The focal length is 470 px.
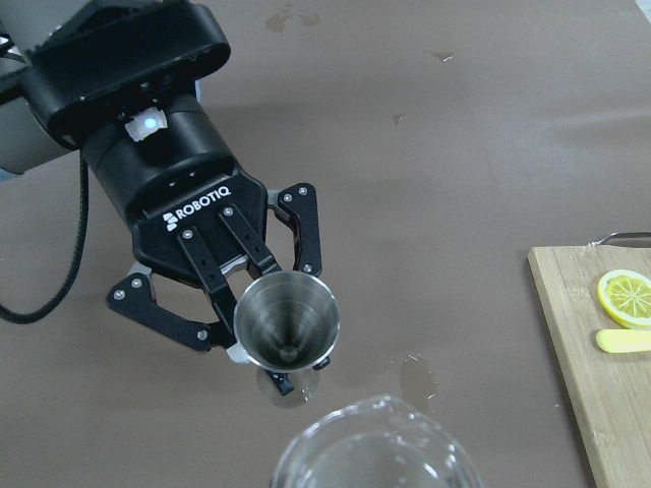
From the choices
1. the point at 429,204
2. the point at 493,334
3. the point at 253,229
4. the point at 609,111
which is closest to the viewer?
the point at 253,229

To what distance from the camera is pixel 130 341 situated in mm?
447

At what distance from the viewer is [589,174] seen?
0.555 meters

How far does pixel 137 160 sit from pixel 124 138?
0.015 metres

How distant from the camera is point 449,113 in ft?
2.020

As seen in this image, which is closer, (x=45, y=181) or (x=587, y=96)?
(x=45, y=181)

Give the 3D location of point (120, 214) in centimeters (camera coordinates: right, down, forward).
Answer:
(-11.9, -1.6, 27.1)

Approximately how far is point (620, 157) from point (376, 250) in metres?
0.331

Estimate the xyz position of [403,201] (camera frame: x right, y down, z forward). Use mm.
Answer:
(87, -46, 536)

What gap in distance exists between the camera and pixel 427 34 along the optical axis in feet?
2.336

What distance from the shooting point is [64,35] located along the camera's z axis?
0.655 ft

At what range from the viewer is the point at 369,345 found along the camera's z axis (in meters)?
0.443

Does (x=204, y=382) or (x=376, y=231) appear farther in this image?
(x=376, y=231)

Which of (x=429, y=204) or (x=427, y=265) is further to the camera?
(x=429, y=204)

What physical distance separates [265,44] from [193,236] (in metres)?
0.523

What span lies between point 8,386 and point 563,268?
0.534 m

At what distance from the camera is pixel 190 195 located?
0.279 m

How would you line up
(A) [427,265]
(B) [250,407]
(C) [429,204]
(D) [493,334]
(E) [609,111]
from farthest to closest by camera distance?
1. (E) [609,111]
2. (C) [429,204]
3. (A) [427,265]
4. (D) [493,334]
5. (B) [250,407]

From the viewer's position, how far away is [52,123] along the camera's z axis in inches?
7.80

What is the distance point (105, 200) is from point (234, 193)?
324 mm

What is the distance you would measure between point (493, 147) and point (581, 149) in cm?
10.6

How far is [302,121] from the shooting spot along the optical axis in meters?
0.610

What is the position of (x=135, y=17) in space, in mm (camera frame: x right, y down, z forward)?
(-84, -99, 206)
